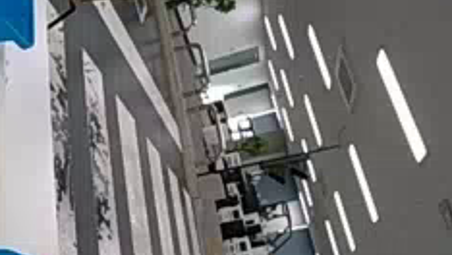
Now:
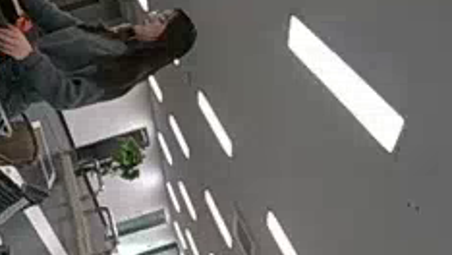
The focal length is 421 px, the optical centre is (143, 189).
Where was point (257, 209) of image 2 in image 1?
[368, 48]
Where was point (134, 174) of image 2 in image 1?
[230, 6]
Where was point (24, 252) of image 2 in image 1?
[121, 86]
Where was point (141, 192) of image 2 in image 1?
[236, 26]
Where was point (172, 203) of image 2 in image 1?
[269, 40]
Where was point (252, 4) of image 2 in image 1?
out of view
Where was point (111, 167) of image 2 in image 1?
out of view
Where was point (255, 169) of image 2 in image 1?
out of view
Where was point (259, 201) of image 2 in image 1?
[371, 37]
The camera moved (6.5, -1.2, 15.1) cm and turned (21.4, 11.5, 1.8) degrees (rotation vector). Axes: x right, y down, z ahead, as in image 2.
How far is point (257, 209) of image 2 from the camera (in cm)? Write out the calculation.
Same point in image 1: (368, 48)
Lens distortion: small
Without the rotation = (368, 48) rotated by (-21.4, -11.5, -1.8) degrees = (258, 210)
Shift in x = 258 - 257 = 1 px, too small to triangulate
Estimated depth ≈ 549.3 cm
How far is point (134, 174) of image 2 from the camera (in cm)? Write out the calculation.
Same point in image 1: (230, 6)
Lens distortion: small
Without the rotation = (230, 6) rotated by (-21.4, -11.5, -1.8) degrees = (137, 175)
Shift in x = 137 - 134 = 3 px, too small to triangulate
Estimated depth ≈ 910.8 cm
